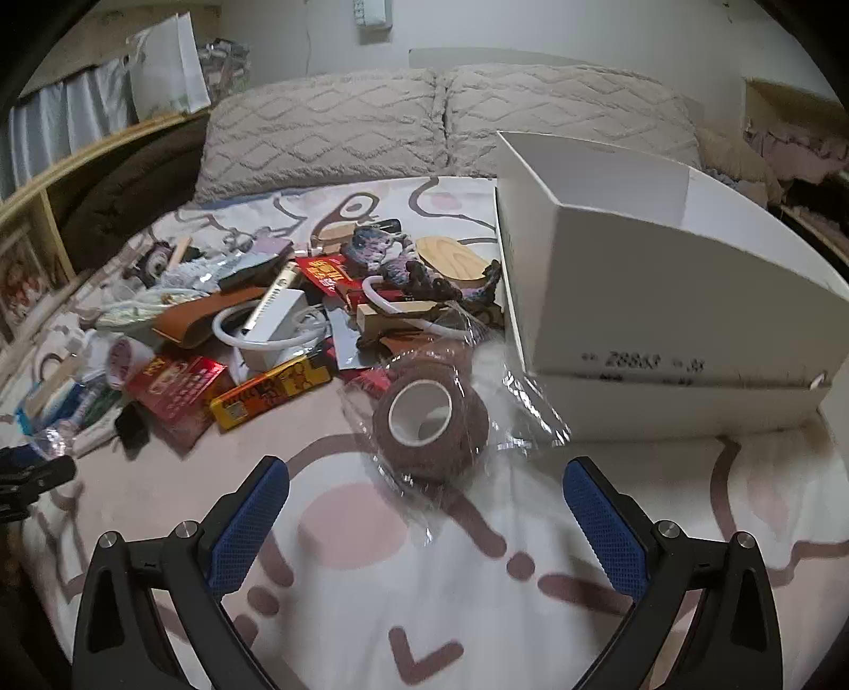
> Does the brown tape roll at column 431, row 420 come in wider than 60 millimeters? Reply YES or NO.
NO
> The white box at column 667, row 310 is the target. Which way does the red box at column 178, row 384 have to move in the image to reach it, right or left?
Right
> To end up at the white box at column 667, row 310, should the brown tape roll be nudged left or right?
Right
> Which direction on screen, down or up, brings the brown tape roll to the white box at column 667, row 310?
Up
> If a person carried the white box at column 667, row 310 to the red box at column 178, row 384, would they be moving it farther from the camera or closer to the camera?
Farther
